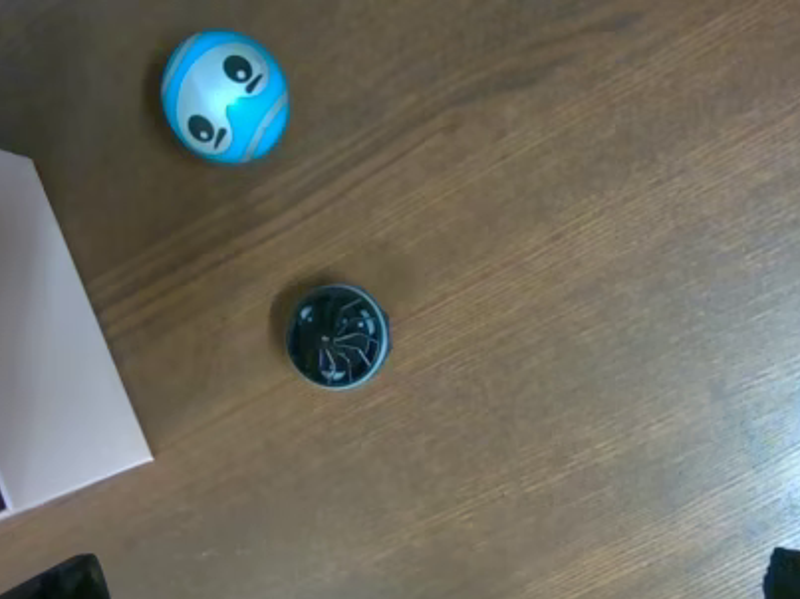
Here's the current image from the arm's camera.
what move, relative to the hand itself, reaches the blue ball 89 mm left; 61 mm up; 238 mm forward
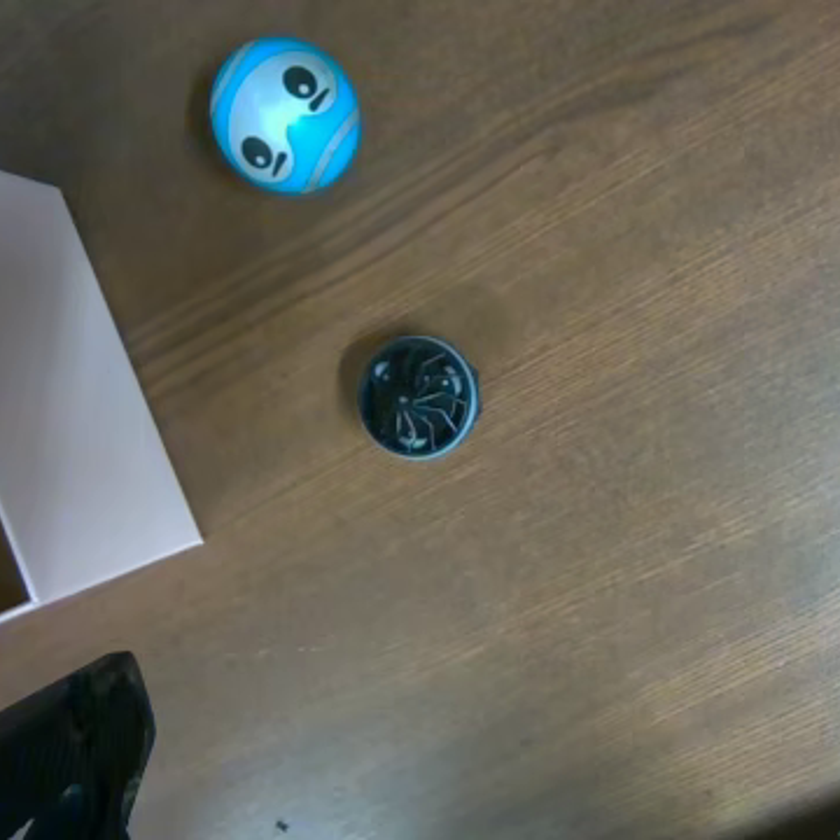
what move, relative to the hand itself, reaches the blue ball 89 mm left; 59 mm up; 238 mm forward
